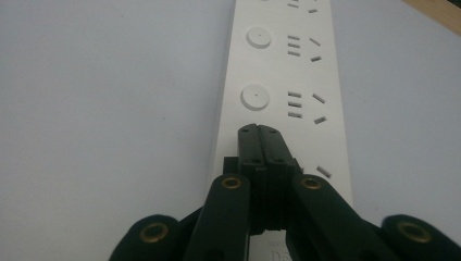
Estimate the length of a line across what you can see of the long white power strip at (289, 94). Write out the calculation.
True size ≈ 6.2 cm
Opposite edges: (224, 85), (340, 101)
Apparent size = √((340 − 224)² + (101 − 85)²) = 117 px
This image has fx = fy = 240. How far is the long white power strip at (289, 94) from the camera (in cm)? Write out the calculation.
Depth = focal length × true size ÷ apparent size = 240 × 6.2 ÷ 117 = 12.7 cm
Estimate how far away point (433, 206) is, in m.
0.16
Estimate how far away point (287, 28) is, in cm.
15.2
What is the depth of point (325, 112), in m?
0.12
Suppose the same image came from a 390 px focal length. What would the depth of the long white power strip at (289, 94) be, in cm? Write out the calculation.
Depth = focal length × true size ÷ apparent size = 390 × 6.2 ÷ 117 = 20.7 cm
